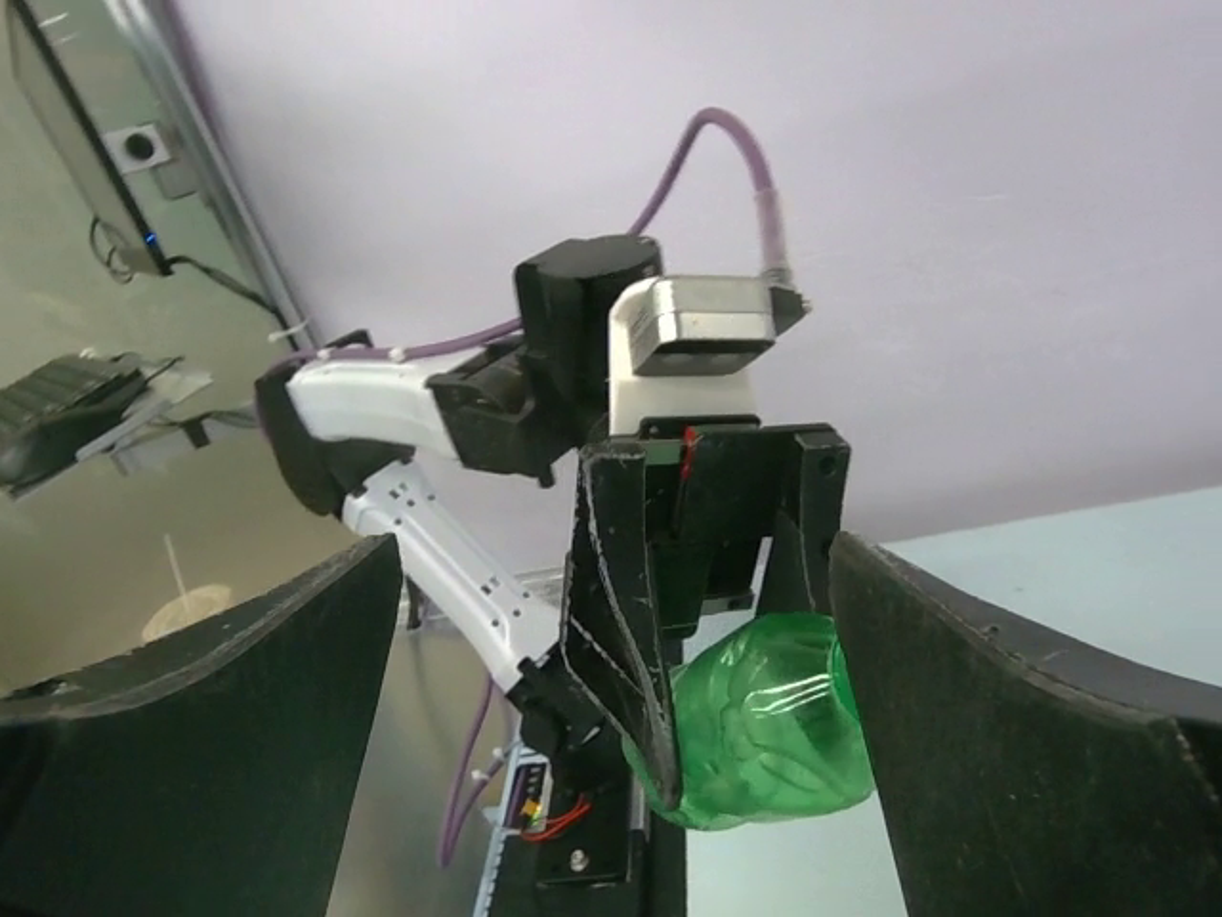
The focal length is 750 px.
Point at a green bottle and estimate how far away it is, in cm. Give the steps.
Location: (766, 707)
Opposite edges: (720, 643), (762, 821)
Size in pixels = √((762 - 720)² + (821 - 643)²) = 183 px
Actual size ≈ 5.5 cm
Distance from the camera = focal length × actual size / size in pixels = 750 × 5.5 / 183 = 22.5 cm
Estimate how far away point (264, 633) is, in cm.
9.4
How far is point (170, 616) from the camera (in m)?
0.828
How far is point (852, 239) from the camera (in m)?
0.718
